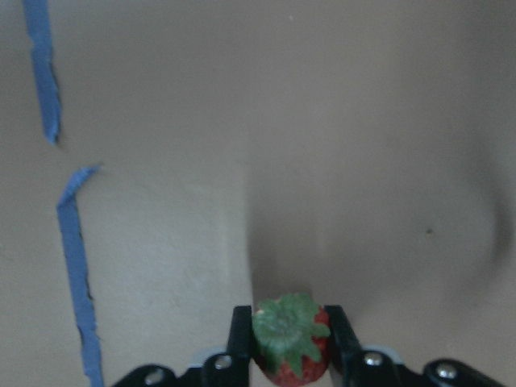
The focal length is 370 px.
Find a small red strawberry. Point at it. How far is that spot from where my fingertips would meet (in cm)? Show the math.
Where the fingertips would meet: at (287, 329), depth ≈ 16.0 cm
Small red strawberry: at (291, 326), depth ≈ 13.4 cm
Forward = object depth - fingertip depth = 13.4 - 16.0 = -2.6 cm
Right of the fingertips ≈ -0.1 cm
Down from the fingertips ≈ -1.1 cm
Distance = √(forward² + right² + down²) = √((-2.6)² + (-0.1)² + (-1.1)²) = 2.8 cm
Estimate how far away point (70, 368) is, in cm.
17.4
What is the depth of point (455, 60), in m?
0.139
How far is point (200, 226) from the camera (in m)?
0.158
